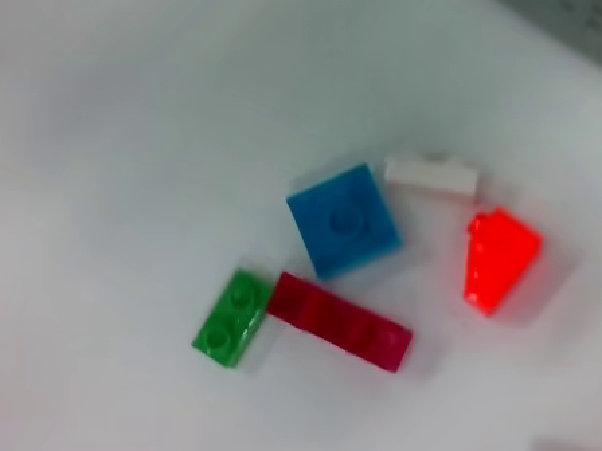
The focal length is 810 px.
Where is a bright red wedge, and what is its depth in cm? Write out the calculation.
Location: (499, 257)
Opposite edges: (464, 291), (519, 219)
Size in pixels = sqrt((519 - 464)**2 + (291 - 219)**2) = 91 px
Actual size ~ 3.0 cm
Distance from the camera = focal length * actual size / size in pixels = 810 * 3.0 / 91 = 26.7 cm
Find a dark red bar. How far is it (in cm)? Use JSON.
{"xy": [340, 322], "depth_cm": 27.6}
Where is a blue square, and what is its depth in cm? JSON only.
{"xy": [344, 219], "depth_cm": 28.3}
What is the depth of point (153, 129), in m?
0.32
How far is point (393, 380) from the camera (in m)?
0.27
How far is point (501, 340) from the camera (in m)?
0.27
